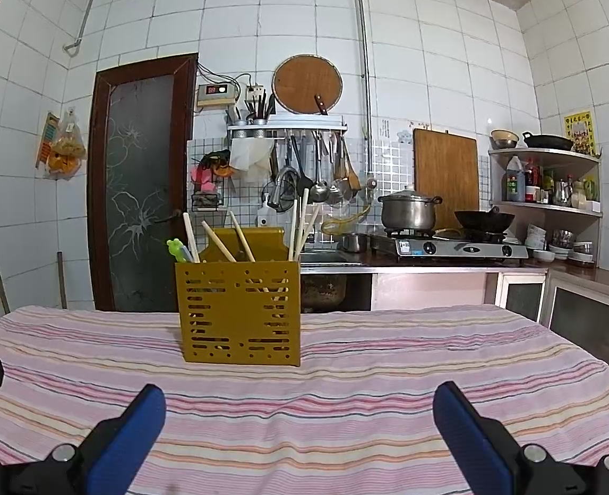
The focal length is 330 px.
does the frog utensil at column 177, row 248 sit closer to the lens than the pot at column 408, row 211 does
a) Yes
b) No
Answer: a) Yes
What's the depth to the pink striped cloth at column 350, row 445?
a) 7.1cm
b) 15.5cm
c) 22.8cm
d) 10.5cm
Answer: c) 22.8cm
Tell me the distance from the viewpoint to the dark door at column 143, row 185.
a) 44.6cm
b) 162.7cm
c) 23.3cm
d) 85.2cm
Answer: b) 162.7cm
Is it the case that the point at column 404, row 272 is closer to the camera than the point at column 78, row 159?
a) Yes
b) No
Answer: a) Yes
